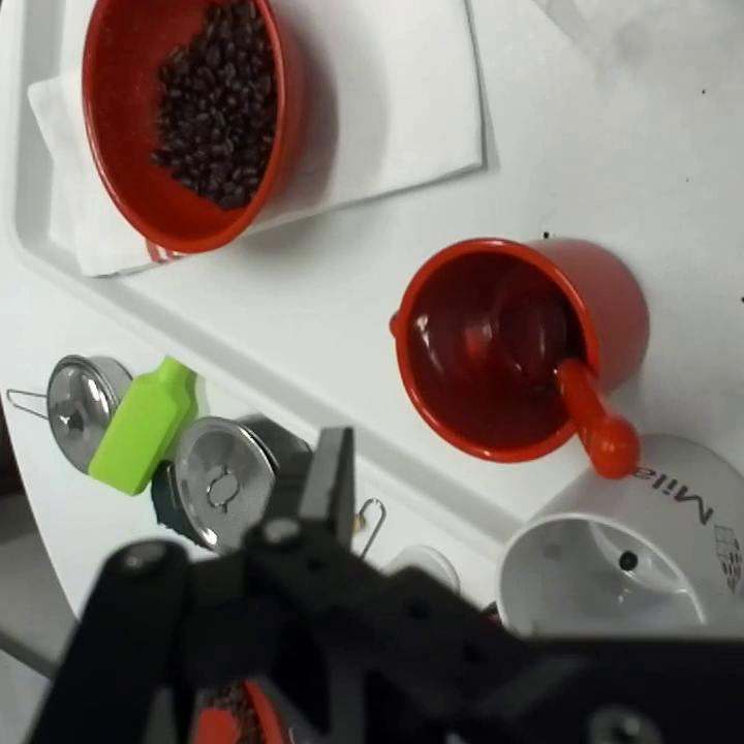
gripper aperture needed for the red mug at (521, 318)? Use centimeters. Just the number. 10.6
Which is further off, the red bowl at (140, 29) or the red mug at (521, 318)? red bowl
Guess how far the white mug at (622, 590) is from the lens. Use centimeters. Just the number. 35.2
